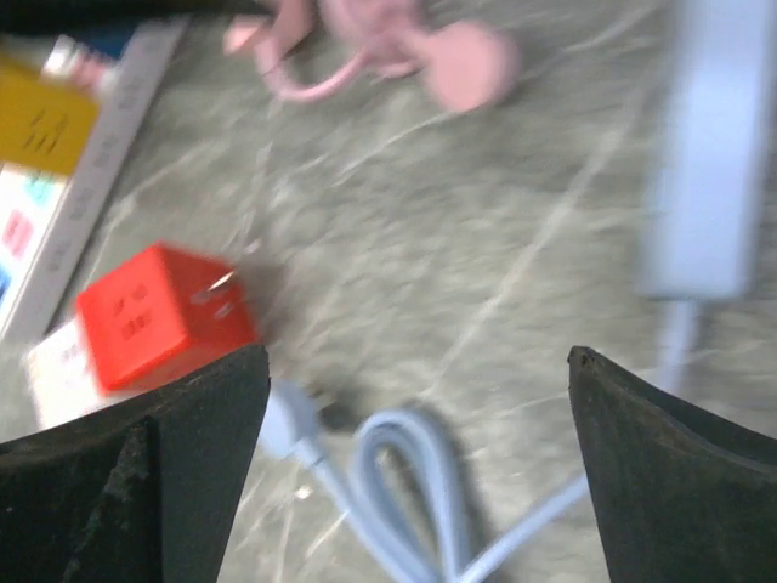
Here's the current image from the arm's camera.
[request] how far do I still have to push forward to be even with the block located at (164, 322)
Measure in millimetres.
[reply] roughly 69mm
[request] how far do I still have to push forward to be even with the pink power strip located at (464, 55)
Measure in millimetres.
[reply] roughly 135mm
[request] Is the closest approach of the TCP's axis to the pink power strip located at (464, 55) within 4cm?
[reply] yes
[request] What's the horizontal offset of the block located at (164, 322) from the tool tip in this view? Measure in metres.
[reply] left 0.126m
